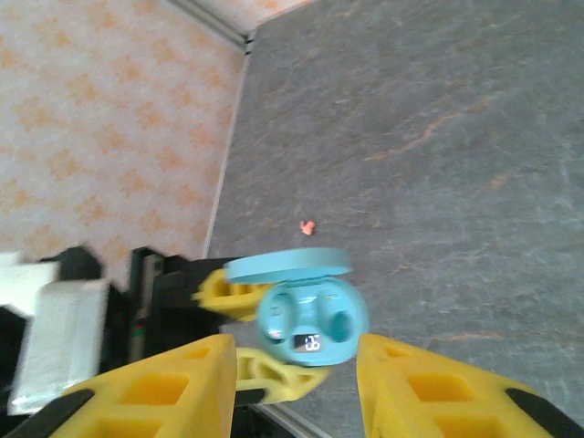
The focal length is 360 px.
Operator: What is the distance between the camera and pixel (119,361)? Use a full sentence.
Robot: In this image, the depth of pixel (119,361) is roughly 0.143 metres.
Operator: For this image, determine the depth of pixel (326,76). Use a full sentence.
Robot: In camera coordinates, pixel (326,76) has a depth of 0.620 metres.
Operator: Give me the difference in range between pixel (57,192) and pixel (554,147), the first being farther. Use a full sentence.
Robot: Subtracting the depth of pixel (554,147) from that of pixel (57,192) gives 0.269 metres.
Operator: What's the depth to pixel (341,369)? Use a full sentence.
Robot: Pixel (341,369) sits 0.493 metres from the camera.
Operator: Depth estimate for pixel (568,349), please. Use a full sentence.
Robot: The range from the camera to pixel (568,349) is 0.332 metres.
Operator: Estimate the camera's range to pixel (512,320). Use a full sentence.
Robot: The z-distance from the camera to pixel (512,320) is 0.367 metres.
Operator: Next, the distance between pixel (57,192) and pixel (119,361). Use a full sentence.
Robot: Measured point to point, pixel (57,192) and pixel (119,361) are 0.619 metres apart.
